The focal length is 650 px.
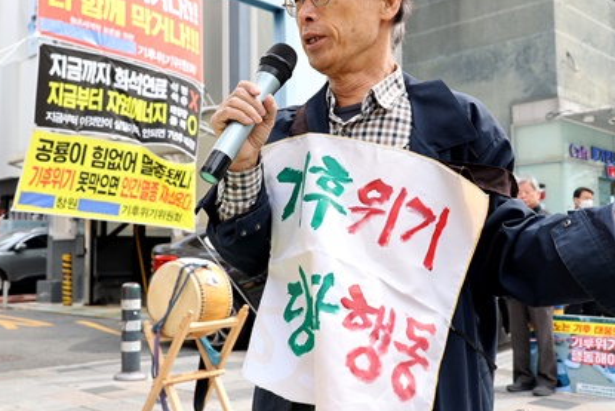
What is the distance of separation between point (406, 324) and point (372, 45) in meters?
0.67

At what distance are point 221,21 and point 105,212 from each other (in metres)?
8.76

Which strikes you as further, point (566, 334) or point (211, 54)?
point (211, 54)

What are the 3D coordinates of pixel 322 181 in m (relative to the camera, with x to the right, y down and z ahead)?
(0.03, -0.05, 1.50)

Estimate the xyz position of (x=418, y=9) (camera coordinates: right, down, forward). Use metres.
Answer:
(2.80, -4.94, 16.44)

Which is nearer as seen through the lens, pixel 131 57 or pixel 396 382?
pixel 396 382

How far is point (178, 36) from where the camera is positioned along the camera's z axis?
6.63 metres

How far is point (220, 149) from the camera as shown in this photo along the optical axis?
144 cm

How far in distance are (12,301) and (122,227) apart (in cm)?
347

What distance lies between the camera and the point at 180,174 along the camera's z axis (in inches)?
247

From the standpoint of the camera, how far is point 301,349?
147 centimetres

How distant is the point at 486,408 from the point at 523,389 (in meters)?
5.33

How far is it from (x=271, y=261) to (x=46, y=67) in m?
4.52

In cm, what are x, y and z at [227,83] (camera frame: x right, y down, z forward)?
(-165, -251, 1332)

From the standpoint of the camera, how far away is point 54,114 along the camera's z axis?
17.8ft

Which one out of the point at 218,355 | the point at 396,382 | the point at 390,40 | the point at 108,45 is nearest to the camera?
the point at 396,382

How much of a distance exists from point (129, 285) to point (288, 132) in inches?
214

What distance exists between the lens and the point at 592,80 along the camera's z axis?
49.1 ft

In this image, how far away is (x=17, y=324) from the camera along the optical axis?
11385 millimetres

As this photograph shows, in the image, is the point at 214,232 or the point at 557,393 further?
the point at 557,393

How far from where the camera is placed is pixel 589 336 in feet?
20.4

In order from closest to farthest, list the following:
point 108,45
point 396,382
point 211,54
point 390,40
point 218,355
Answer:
point 396,382 < point 390,40 < point 218,355 < point 108,45 < point 211,54

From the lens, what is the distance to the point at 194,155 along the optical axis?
6.56 meters
